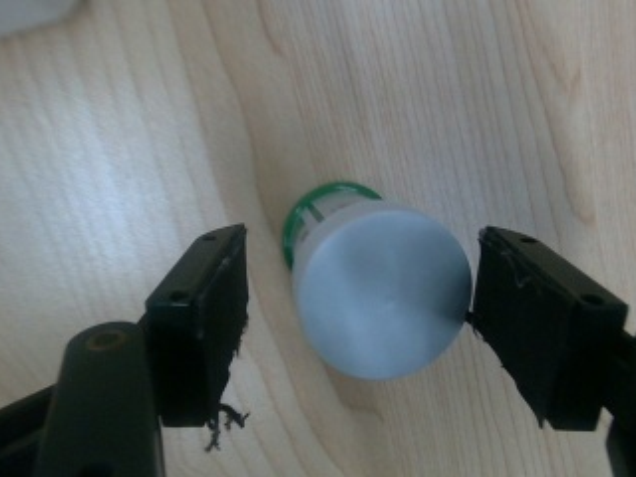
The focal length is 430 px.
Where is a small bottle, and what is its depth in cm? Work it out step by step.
Position in the image: (376, 261)
Edges: (294, 297), (464, 255)
Apparent size = √((464 - 294)² + (297 - 255)²) = 175 px
Real size ≈ 3.9 cm
Distance = focal length × real size / apparent size = 430 × 3.9 / 175 = 9.6 cm
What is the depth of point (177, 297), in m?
0.069
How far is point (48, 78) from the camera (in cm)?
12.3
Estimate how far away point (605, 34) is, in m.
0.145
